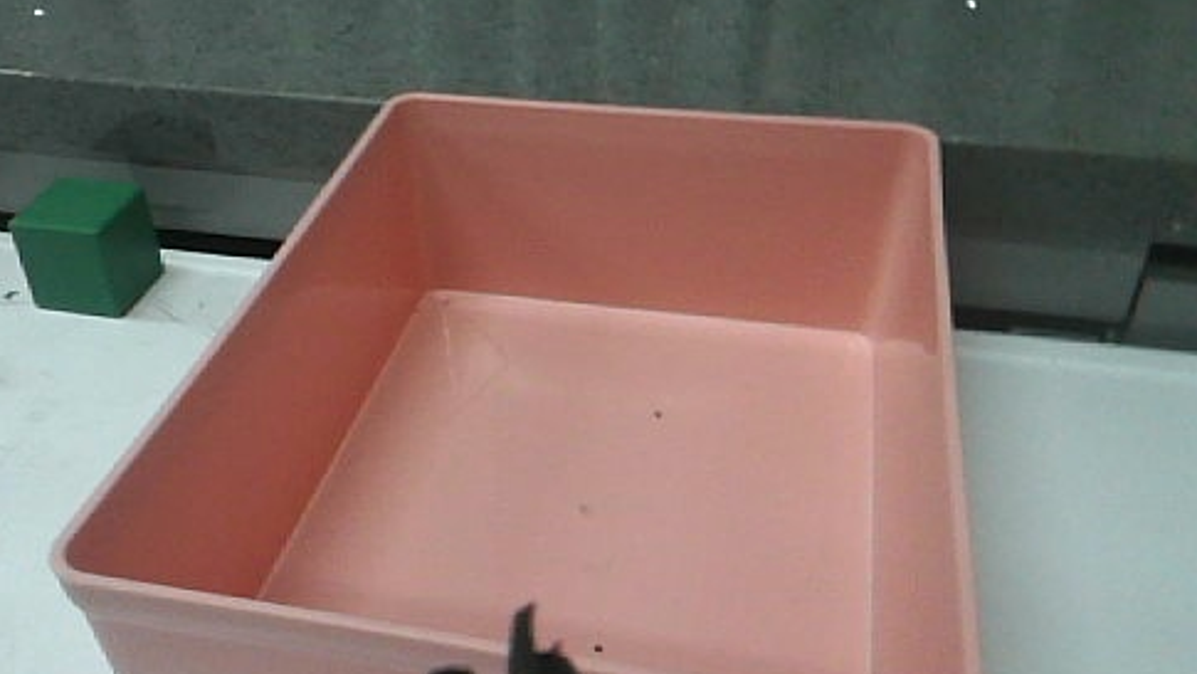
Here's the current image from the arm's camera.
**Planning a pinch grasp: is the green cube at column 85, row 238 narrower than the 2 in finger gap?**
No.

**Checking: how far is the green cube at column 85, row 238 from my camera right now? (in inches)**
Roughly 23.0 in.

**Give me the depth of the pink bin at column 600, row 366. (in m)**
It's roughly 0.559 m from the lens.

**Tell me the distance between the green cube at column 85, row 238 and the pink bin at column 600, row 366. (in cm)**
About 25.3 cm apart.

